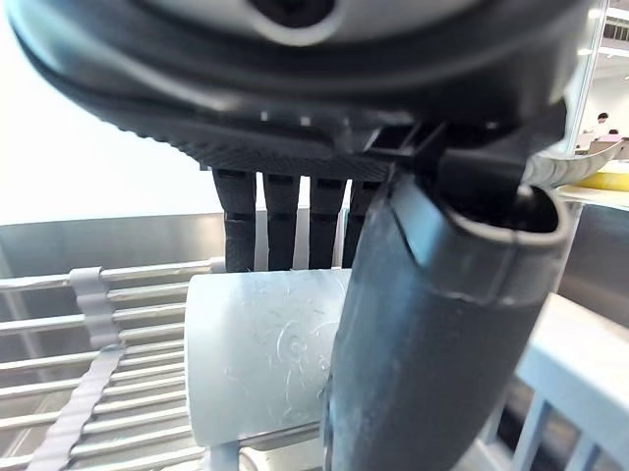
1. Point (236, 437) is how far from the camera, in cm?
7.7
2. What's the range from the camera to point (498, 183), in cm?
5.0
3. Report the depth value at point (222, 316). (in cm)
8.4
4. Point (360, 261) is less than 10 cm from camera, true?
Yes
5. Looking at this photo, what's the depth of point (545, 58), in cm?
4.2
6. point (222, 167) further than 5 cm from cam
Yes
